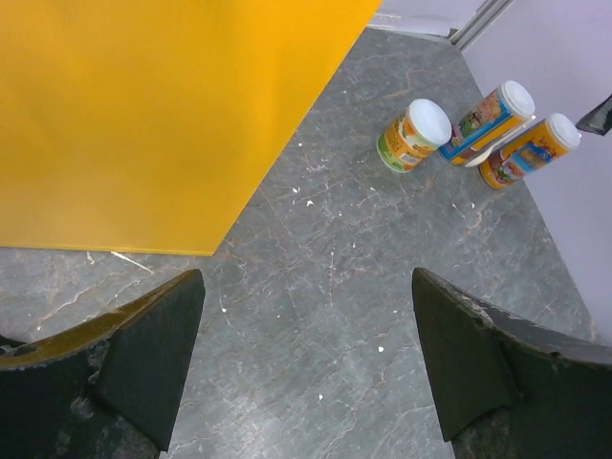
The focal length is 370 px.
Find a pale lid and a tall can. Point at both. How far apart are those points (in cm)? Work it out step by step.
Pale lid: at (430, 121), depth ≈ 52.4 cm
Tall can: at (509, 105), depth ≈ 53.6 cm
Gap in the image plane ≈ 12.2 cm
Depth gap = 53.6 - 52.4 = 1.2 cm
Straight-line distance = √(gap in the image plane² + depth gap²) = √(12.2² + 1.2²) = 12.3 cm
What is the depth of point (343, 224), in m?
0.500
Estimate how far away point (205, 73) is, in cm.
16.7
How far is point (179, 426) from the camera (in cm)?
33.2
